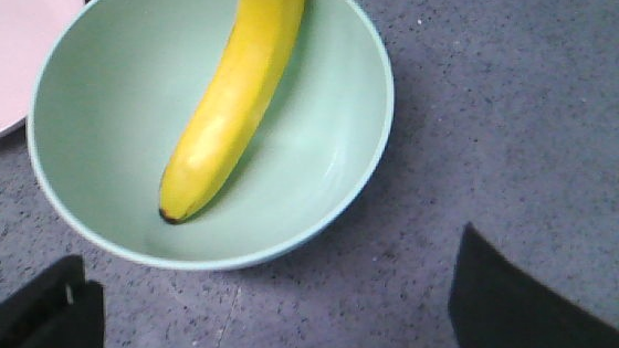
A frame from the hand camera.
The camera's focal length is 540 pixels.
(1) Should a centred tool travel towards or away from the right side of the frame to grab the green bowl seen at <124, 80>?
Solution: away from
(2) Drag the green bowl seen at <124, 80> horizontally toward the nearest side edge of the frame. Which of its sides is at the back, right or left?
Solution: right
